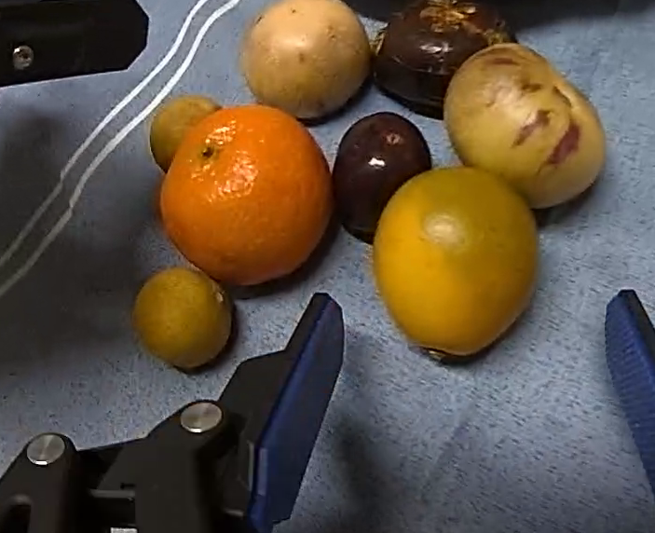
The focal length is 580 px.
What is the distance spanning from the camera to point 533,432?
4.84 inches

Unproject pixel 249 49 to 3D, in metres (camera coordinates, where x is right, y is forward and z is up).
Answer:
(-0.027, 0.175, 0.068)

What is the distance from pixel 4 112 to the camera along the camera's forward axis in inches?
9.07

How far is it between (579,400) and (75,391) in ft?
0.444

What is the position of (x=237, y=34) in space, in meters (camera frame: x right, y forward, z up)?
(-0.039, 0.213, 0.089)

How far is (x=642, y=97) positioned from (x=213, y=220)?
5.17 inches

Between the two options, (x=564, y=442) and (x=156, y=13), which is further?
(x=156, y=13)

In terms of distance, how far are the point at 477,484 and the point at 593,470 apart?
2.6 centimetres

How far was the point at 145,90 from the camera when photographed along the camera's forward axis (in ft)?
0.696

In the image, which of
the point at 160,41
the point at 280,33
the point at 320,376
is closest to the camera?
the point at 320,376

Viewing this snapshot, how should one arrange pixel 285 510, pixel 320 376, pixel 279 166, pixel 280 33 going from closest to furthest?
pixel 285 510, pixel 320 376, pixel 279 166, pixel 280 33

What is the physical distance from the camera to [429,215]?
119 mm

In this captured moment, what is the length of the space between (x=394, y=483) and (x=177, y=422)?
59 millimetres

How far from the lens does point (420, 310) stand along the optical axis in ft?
0.389

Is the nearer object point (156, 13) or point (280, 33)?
point (280, 33)

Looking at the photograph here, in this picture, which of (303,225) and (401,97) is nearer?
(303,225)

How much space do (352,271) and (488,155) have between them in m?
0.049

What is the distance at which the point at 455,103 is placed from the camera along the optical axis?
5.28 inches

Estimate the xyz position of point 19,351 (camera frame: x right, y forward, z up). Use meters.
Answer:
(-0.100, 0.164, -0.031)

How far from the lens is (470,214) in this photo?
0.117m

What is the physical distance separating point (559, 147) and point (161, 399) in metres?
0.121

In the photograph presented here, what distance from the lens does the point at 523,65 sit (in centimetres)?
12.8

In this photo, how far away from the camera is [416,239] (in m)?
0.118
